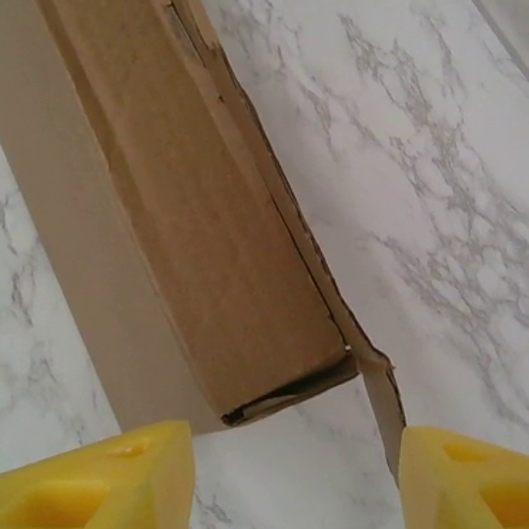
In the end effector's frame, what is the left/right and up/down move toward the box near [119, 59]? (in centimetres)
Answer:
Go 5.5cm left and 4.9cm up.
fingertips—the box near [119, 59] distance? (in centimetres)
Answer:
Something like 12.8cm.
